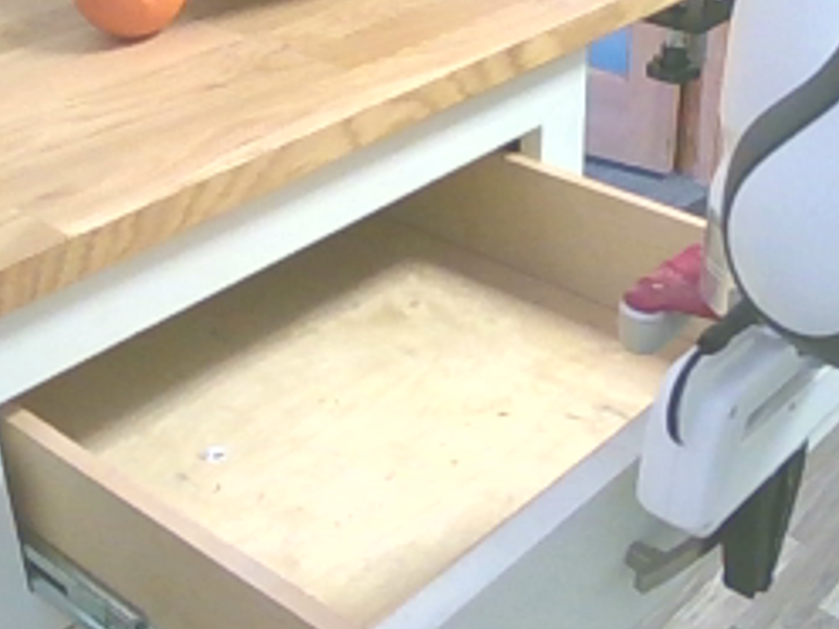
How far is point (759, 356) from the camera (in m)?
0.574
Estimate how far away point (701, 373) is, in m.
0.562
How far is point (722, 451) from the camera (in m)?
0.568
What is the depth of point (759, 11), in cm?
53.7
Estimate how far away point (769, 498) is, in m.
0.648
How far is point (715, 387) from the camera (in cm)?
55.5
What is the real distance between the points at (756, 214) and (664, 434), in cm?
13.6
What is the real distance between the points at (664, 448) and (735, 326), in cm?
6.1
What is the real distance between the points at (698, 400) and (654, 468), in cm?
3.9
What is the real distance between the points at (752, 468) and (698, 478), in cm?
5.0
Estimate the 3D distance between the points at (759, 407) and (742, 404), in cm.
2.6
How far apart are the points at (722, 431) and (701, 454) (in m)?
0.014
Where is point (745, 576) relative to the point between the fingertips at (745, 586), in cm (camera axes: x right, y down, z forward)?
-0.3, -0.9, -1.4
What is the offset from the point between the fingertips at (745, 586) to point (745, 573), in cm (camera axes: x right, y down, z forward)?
-0.4, -1.1, -1.6
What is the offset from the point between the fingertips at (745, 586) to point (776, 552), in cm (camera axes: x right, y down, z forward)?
1.2, -2.1, -1.4
